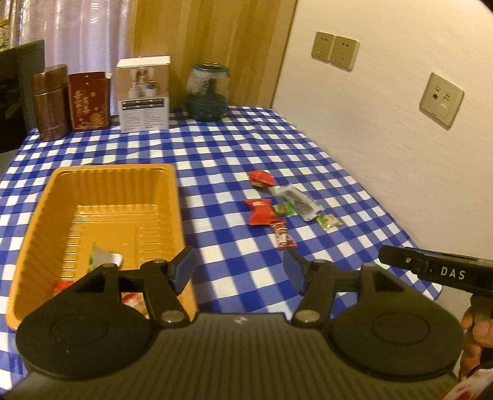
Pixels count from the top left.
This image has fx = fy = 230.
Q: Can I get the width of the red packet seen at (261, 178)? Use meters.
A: 0.042 meters
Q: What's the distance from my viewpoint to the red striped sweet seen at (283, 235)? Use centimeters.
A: 34.7 centimeters
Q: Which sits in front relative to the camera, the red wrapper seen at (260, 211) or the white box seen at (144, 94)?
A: the red wrapper
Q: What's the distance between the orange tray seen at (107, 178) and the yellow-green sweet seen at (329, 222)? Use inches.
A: 15.3 inches
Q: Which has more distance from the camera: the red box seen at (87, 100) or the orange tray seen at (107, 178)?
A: the red box
